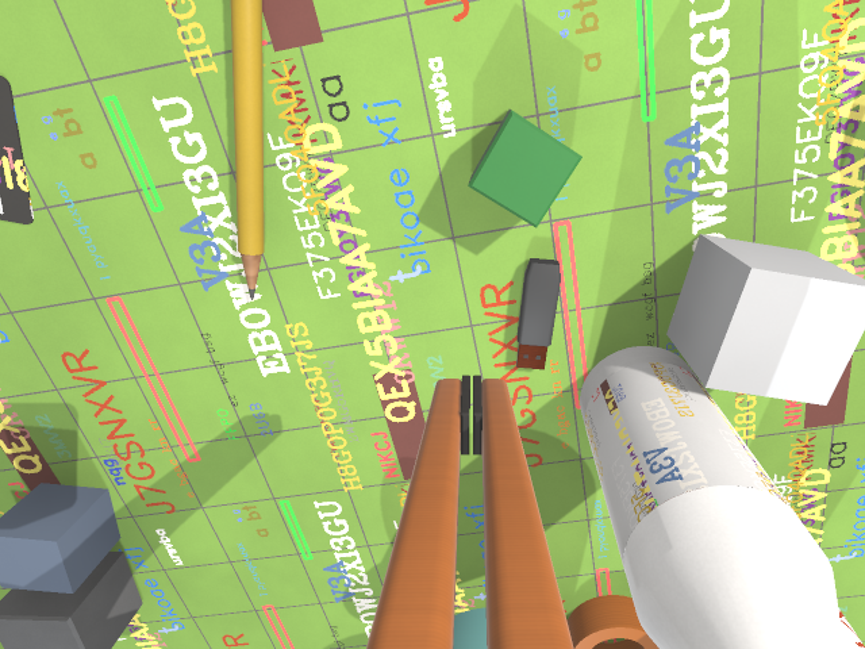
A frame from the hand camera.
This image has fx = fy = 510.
how much do i slide the jaws over and up or down so they're lined up on the block located at (52, 538)
[cm]
Left: 18.9 cm, down: 12.3 cm.
Lateral shift needed to align the end effector with the roll of tape located at (607, 623)? [cm]
Right: 6.9 cm.
What advance is still needed to bring the fingertips level with the cube located at (70, 613)? [cm]
Roughly 7.8 cm.
How far in the gripper's pointing direction does the roll of tape located at (607, 623) lie beyond the fingertips? [cm]
Roughly 8.8 cm.
Does the TCP fall short of the block located at (52, 538) after 20 cm along its heading? Reply YES or NO.
NO.
Euclidean distance, fingertips → the pen located at (249, 133)? [cm]
Roughly 13.5 cm.
Gripper-to-cube located at (70, 613) alignment offset, please. [cm]
Left: 19.1 cm, down: 16.6 cm.
